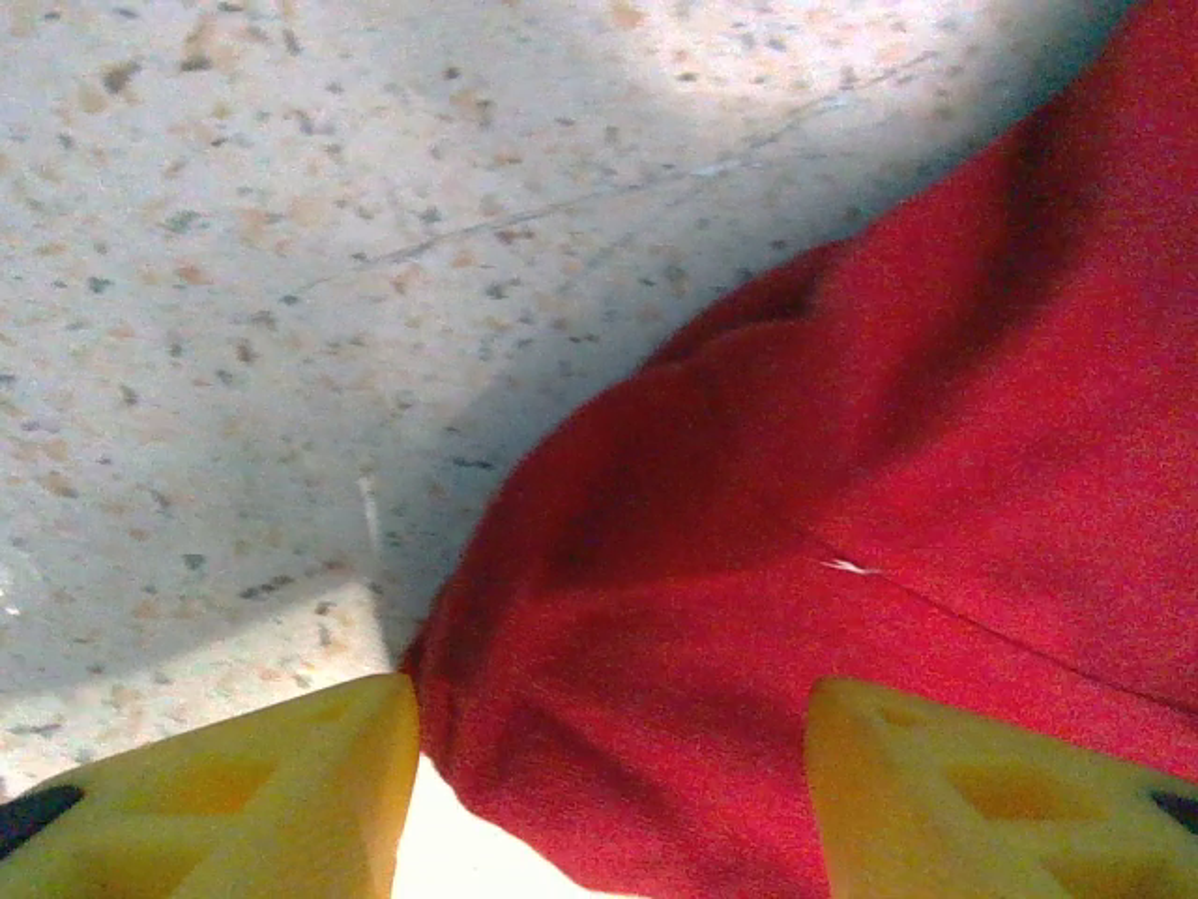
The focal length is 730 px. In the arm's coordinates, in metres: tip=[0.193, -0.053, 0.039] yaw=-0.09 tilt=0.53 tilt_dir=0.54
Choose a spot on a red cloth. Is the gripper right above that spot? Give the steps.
Red cloth: at (946, 403)
Going straight down, the gripper lands at: (545, 644)
Offset right in the picture ≈ 0.069 m
Offset up in the picture ≈ 0.035 m
Picture right, in the arm's axes = (cos(yaw), sin(yaw)) = (cos(-0.09), sin(-0.09)) = (0.996, -0.090)
Picture up, in the arm's axes = (-sin(yaw), cos(yaw)) = (0.090, 0.996)
Move = offset right * picture right + offset up * picture up = 0.069 * (0.996, -0.090) + 0.035 * (0.090, 0.996) = (0.072, 0.029) m
Target = tip + move = (0.193, -0.053) + (0.072, 0.029) = (0.265, -0.024) m
Length of the move = sqrt(0.072^2 + 0.029^2) = 0.078 m
Lined up (within 0.02 m)? 0.078 >= 0.02, so no
